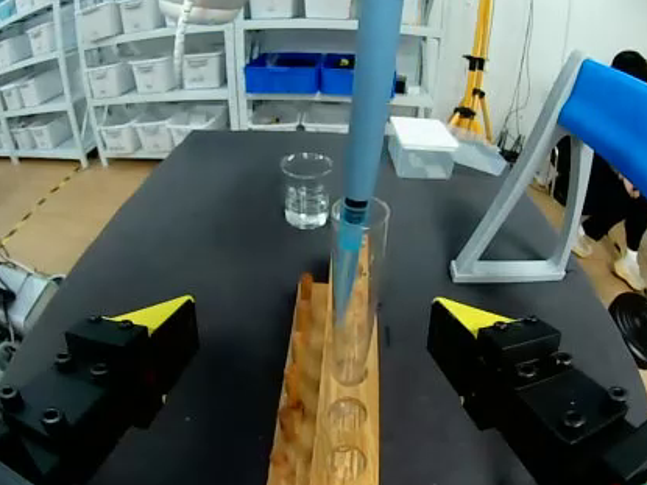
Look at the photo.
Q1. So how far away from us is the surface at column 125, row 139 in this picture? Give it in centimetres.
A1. Approximately 188.3 centimetres.

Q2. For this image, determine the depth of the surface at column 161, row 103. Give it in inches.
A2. Approximately 80.3 inches.

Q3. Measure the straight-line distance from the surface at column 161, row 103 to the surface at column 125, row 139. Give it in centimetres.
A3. Approximately 39.5 centimetres.

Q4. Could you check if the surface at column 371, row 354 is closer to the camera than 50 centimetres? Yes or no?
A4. Yes.

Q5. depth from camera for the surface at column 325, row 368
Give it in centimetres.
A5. Approximately 19.6 centimetres.

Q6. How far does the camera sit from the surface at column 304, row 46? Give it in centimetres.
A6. Approximately 200.4 centimetres.

